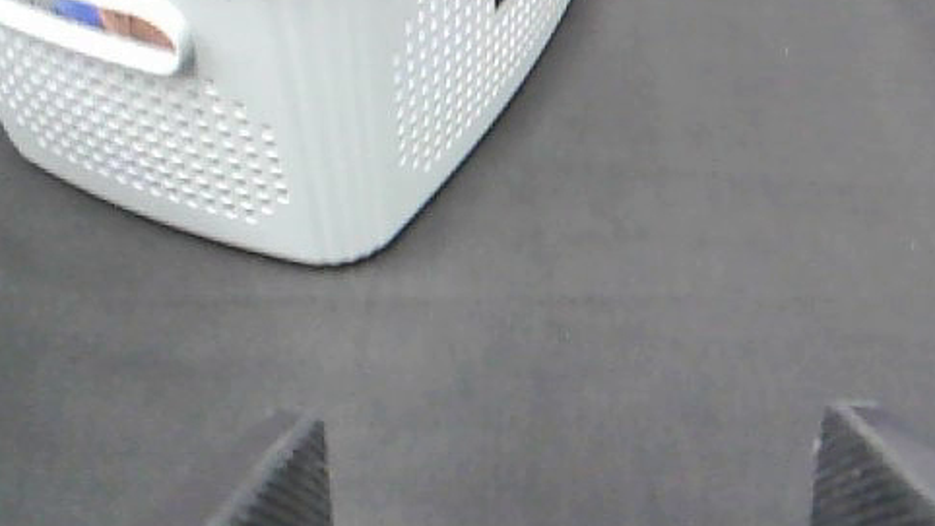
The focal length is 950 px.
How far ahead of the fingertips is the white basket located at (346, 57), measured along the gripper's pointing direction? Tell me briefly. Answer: It's 0.292 m.
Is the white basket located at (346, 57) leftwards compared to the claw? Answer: yes
